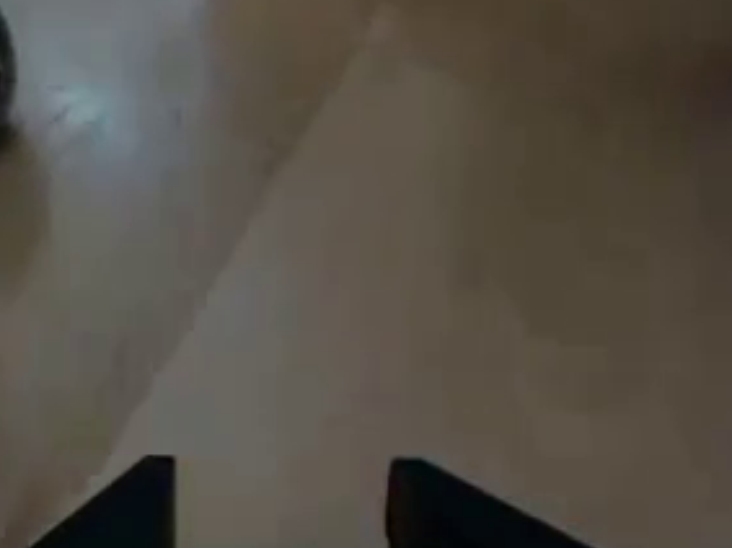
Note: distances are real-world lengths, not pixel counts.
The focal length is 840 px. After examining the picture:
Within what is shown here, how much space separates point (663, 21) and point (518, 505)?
178mm

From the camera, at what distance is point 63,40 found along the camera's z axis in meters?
0.258

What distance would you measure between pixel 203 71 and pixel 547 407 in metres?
0.146

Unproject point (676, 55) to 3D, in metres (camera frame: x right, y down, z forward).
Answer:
(0.079, -0.056, 0.244)

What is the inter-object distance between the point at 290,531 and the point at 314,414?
0.023 meters

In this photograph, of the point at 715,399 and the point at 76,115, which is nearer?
the point at 715,399

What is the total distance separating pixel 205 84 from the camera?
0.233 meters

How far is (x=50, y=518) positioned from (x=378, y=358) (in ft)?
0.205

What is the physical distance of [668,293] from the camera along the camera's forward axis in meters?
0.167

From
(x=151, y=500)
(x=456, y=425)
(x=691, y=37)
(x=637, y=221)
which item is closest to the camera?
(x=151, y=500)

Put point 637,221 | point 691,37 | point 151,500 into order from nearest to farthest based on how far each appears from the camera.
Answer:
1. point 151,500
2. point 637,221
3. point 691,37

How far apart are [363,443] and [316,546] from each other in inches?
0.83

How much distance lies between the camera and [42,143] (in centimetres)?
20.9

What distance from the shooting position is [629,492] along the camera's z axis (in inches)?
5.12

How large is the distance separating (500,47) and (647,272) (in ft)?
0.329

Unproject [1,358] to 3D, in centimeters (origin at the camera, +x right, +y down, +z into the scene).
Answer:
(-6.8, 1.5, 14.6)

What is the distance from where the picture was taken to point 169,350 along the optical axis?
15.0cm

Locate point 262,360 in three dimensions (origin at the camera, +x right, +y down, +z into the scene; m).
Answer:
(-0.019, 0.015, 0.148)

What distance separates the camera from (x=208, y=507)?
0.123m

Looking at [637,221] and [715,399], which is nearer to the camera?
[715,399]

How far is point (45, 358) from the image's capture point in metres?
0.147

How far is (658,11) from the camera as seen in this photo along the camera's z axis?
0.266 meters

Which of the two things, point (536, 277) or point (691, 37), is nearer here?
point (536, 277)
